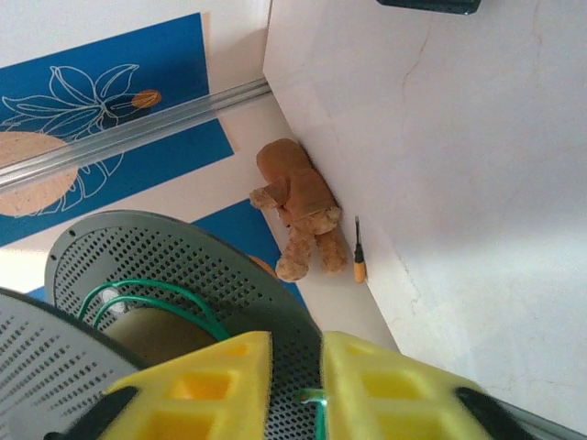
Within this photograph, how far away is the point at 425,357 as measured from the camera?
644 millimetres

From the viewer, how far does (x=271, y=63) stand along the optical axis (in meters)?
0.752

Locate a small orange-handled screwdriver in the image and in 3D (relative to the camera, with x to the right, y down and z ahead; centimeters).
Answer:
[359,252], at (13.4, 6.4, 71.0)

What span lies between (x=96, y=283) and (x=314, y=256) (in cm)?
62.7

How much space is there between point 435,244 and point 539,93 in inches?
9.44

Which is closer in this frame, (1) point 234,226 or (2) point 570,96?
(2) point 570,96

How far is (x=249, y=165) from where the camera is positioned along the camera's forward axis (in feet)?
2.750

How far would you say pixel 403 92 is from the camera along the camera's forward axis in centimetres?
40.2

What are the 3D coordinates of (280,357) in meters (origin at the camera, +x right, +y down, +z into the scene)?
(-0.005, 0.062, 0.161)

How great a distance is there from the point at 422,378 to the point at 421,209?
16.71 inches

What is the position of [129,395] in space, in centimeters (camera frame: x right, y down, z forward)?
(-2.8, 3.1, 6.2)

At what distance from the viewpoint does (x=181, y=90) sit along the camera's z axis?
2.486 feet

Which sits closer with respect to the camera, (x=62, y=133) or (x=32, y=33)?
(x=32, y=33)

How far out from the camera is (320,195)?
28.10 inches

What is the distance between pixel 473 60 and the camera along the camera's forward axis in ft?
0.992

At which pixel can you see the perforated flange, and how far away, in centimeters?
(183, 257), 16.1 centimeters

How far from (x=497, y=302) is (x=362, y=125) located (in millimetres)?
286

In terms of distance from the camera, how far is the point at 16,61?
0.514m

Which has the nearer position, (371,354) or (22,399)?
(371,354)
